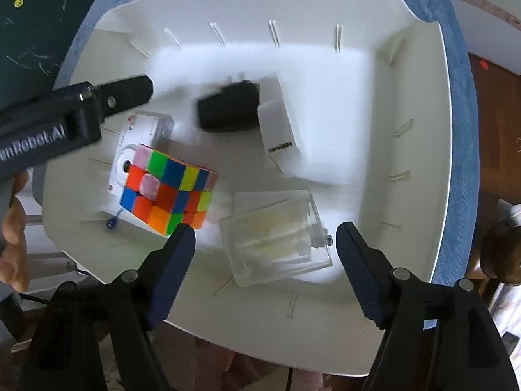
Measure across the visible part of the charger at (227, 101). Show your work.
True size ≈ 4.0 cm
Endpoints: (227, 85), (229, 132)
Size in pixels = √((229 - 227)² + (132 - 85)²) = 47 px
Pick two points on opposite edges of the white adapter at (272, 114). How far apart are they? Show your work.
True size ≈ 1.8 cm
Endpoints: (258, 118), (286, 111)
Size in pixels = √((286 - 258)² + (118 - 111)²) = 29 px
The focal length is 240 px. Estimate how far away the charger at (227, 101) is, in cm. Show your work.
Depth = focal length × true size / size in pixels = 240 × 4.0 / 47 = 20.4 cm
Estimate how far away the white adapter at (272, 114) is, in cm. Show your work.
Depth = focal length × true size / size in pixels = 240 × 1.8 / 29 = 14.9 cm
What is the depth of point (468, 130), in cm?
16.3
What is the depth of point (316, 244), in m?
0.156
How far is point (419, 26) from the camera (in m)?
0.126
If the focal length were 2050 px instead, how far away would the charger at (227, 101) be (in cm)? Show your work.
Depth = focal length × true size / size in pixels = 2050 × 4.0 / 47 = 174.5 cm
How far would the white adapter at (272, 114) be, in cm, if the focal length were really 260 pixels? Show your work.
Depth = focal length × true size / size in pixels = 260 × 1.8 / 29 = 16.1 cm
